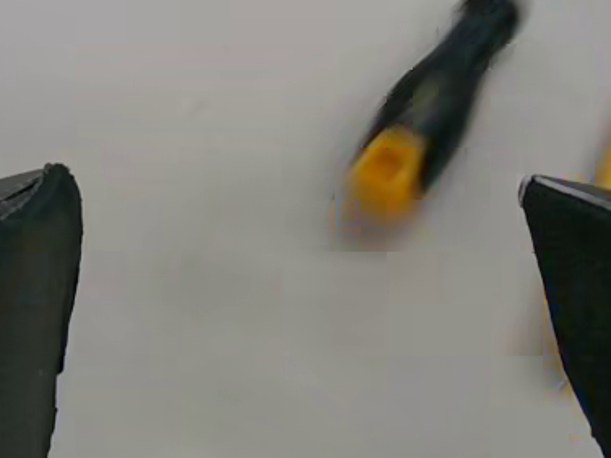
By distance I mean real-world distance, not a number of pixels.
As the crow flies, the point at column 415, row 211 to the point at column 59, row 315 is 4.9 inches.
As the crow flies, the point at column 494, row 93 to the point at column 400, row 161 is 1.9 inches.
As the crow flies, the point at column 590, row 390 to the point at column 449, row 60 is 5.8 inches.
